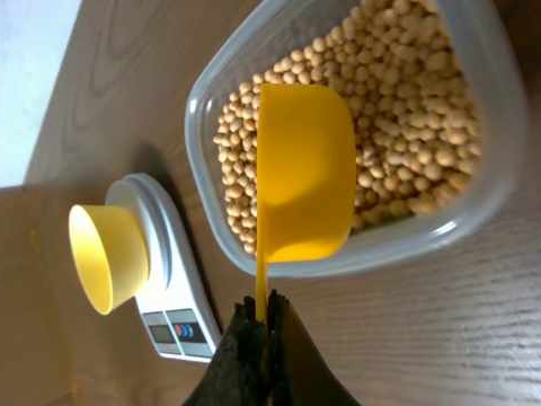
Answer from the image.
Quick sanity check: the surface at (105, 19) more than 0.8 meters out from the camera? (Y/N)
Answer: N
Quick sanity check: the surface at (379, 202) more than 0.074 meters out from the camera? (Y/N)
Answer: Y
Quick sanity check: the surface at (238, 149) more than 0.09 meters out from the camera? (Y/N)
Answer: Y
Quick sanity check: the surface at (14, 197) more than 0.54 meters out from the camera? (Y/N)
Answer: Y
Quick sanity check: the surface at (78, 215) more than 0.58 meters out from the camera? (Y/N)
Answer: N
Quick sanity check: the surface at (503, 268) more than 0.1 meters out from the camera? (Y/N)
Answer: Y
